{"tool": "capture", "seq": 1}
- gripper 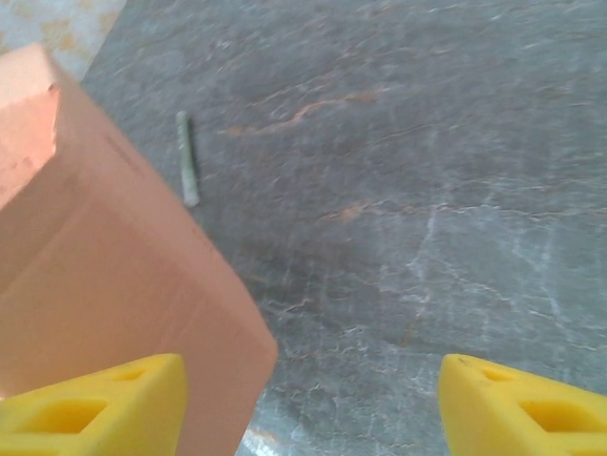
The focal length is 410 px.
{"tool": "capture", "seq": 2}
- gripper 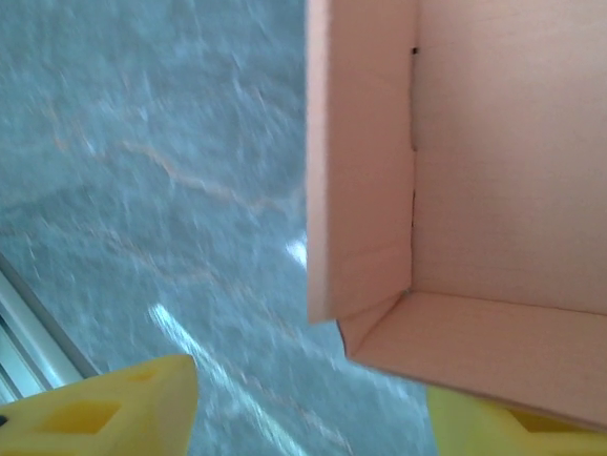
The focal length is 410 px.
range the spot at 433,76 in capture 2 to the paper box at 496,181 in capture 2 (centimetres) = 3.1
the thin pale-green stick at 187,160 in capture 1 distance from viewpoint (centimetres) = 41.8
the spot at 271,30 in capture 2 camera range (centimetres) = 13.0
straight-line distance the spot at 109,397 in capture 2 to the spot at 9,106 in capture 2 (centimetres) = 22.3
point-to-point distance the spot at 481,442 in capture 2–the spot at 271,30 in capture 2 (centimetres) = 12.4
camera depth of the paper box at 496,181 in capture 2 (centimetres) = 9.9
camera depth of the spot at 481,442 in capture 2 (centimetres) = 6.7
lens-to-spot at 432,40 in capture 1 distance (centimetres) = 31.5
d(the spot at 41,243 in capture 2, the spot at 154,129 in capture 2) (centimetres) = 10.8
